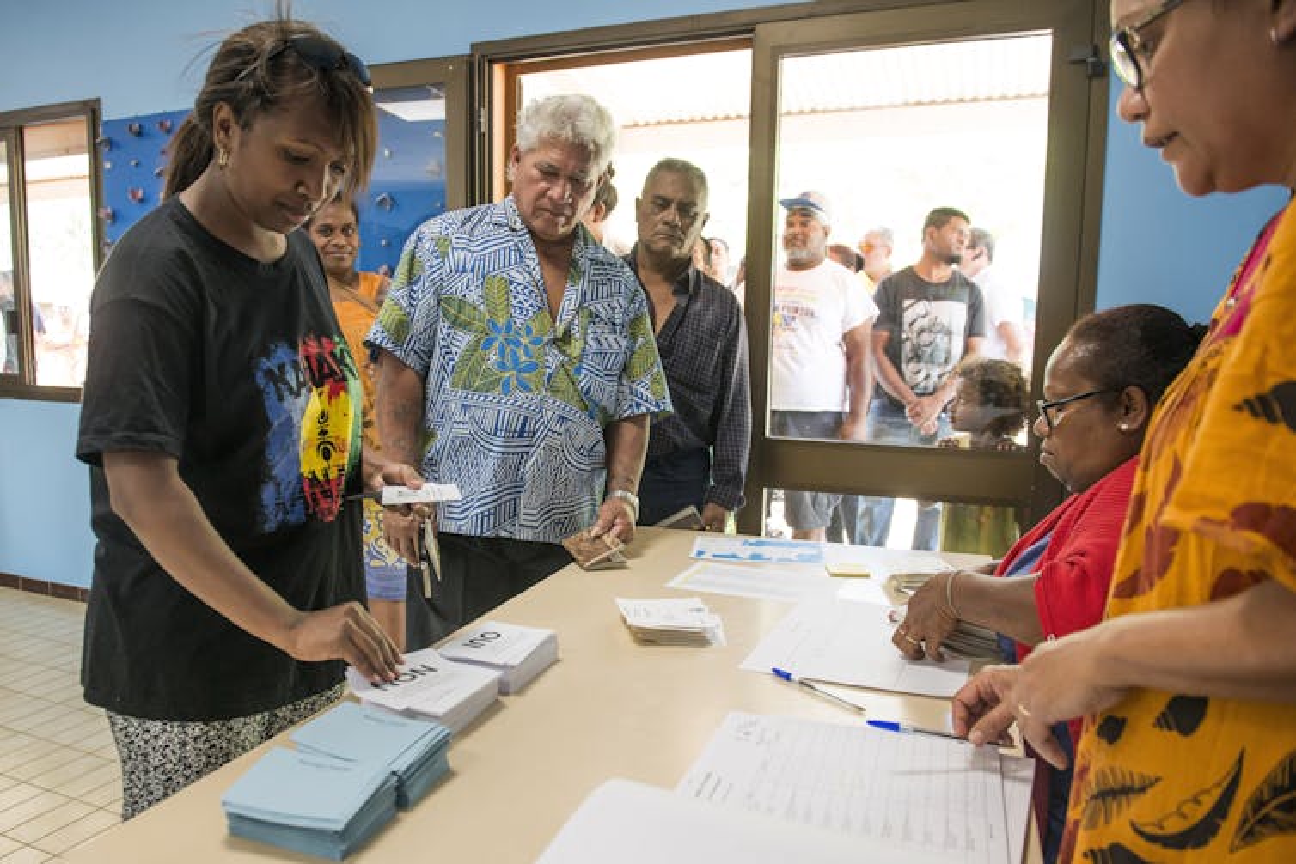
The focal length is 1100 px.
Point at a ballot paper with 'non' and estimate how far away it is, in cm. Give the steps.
Pixel: (432, 689)
Edges: (348, 682), (497, 691)
Size in pixels = sqrt((497 - 348)^2 + (691 - 682)^2) = 149 px
Physical size ≈ 15.0 cm
Depth = focal length * physical size / size in pixels = 1100 * 15.0 / 149 = 110.7 cm
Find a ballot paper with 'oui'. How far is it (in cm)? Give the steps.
Pixel: (506, 651)
Edges: (442, 646), (557, 657)
Size in pixels = sqrt((557 - 442)^2 + (657 - 646)^2) = 116 px
Physical size ≈ 12.8 cm
Depth = focal length * physical size / size in pixels = 1100 * 12.8 / 116 = 121.4 cm
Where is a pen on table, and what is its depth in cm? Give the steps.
Pixel: (817, 689)
Edges: (770, 669), (865, 711)
Size in pixels = sqrt((865 - 770)^2 + (711 - 669)^2) = 104 px
Physical size ≈ 11.5 cm
Depth = focal length * physical size / size in pixels = 1100 * 11.5 / 104 = 121.6 cm
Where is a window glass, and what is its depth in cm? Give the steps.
Pixel: (880, 217)
Edges: (846, 437), (953, 42)
Size in pixels = sqrt((953 - 846)^2 + (437 - 42)^2) = 409 px
Physical size ≈ 99.0 cm
Depth = focal length * physical size / size in pixels = 1100 * 99.0 / 409 = 266.3 cm
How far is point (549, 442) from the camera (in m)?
1.712
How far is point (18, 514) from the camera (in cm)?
378.0
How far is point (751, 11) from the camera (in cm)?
255.8
